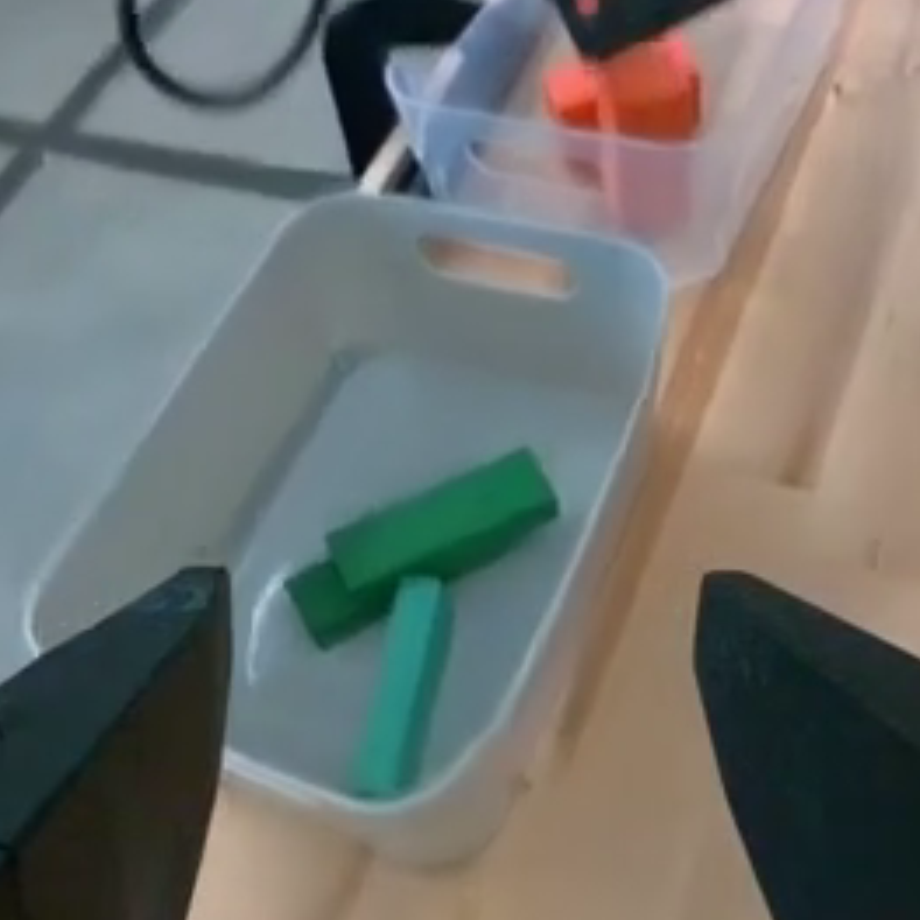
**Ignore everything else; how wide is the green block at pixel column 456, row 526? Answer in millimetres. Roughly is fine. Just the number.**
30

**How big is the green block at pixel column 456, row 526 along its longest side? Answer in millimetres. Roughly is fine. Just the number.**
74

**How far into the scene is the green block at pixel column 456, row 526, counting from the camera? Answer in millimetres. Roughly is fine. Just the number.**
370

